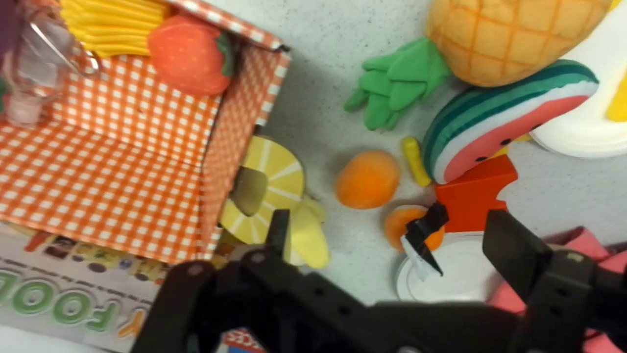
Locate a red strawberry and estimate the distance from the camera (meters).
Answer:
[189,55], 0.220 meters

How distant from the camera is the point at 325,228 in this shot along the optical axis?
38.8cm

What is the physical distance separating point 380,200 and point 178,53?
19.3 centimetres

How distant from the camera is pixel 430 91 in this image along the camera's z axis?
0.257 meters

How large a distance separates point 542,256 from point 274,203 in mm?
141

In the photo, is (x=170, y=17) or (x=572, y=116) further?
(x=572, y=116)

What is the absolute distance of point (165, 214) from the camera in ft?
0.920

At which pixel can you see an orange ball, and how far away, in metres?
(368, 179), 0.297 metres

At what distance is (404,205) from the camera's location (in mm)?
358

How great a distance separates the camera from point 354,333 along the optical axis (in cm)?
7.6

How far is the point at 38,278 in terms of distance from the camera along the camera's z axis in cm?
22.2

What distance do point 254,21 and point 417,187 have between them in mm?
213

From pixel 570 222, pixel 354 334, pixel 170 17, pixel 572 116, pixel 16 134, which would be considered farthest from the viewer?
pixel 570 222

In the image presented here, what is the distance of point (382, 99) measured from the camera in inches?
10.68

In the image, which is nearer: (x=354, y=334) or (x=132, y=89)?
(x=354, y=334)

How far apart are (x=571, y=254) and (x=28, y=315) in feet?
0.877

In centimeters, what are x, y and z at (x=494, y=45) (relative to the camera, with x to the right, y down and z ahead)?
(10.4, -7.6, 20.8)

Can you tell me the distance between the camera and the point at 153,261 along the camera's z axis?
277 mm

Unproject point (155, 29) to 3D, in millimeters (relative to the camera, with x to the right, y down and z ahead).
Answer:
(-97, -90, 218)

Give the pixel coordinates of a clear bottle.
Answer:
[36,63]
